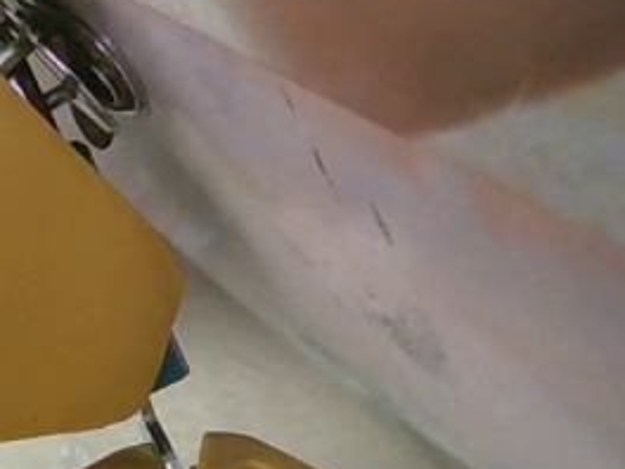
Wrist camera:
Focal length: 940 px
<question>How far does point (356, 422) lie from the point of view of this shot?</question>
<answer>6.2 inches</answer>
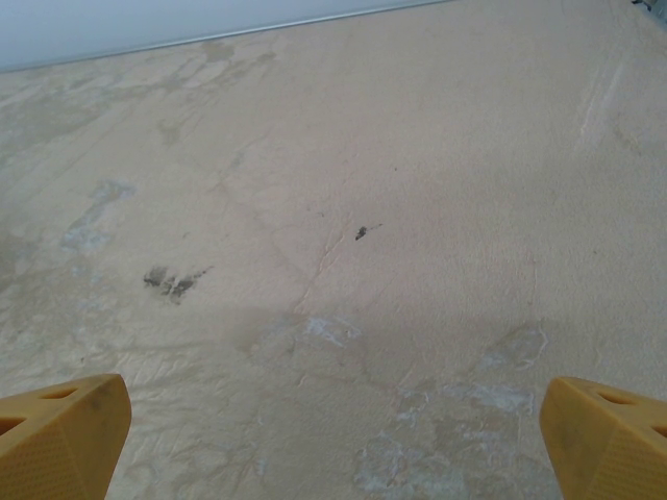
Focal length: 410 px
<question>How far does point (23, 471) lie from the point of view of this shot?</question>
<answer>2.6 inches</answer>
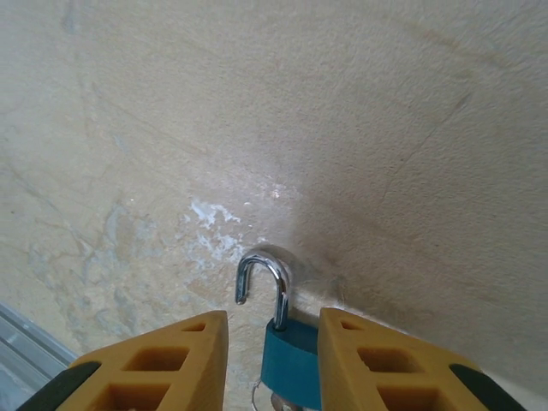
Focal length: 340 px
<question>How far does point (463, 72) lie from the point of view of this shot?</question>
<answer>2.8 inches</answer>
